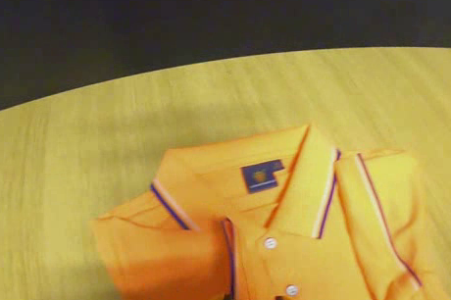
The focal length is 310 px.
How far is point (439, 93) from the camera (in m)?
0.363
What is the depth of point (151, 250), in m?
0.224
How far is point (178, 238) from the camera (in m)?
0.230
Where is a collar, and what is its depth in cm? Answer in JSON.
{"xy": [187, 193], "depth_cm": 24.9}
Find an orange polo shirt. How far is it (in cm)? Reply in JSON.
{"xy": [275, 216], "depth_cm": 24.1}
